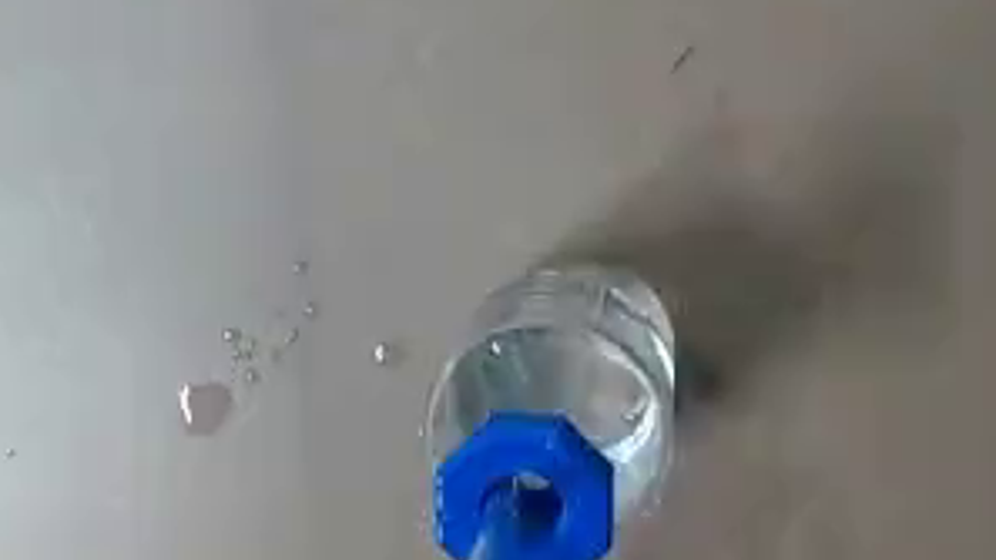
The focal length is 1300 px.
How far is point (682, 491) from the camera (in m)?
0.358
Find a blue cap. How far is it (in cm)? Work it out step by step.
Position in the image: (524, 484)
Opposite edges: (437, 502), (612, 502)
Size in the image = 612 - 437 = 175 px
Physical size ~ 3.4 cm
Distance from the camera = focal length * physical size / size in the image = 1300 * 3.4 / 175 = 25.3 cm
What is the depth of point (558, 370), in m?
0.280
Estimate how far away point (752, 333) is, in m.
0.345
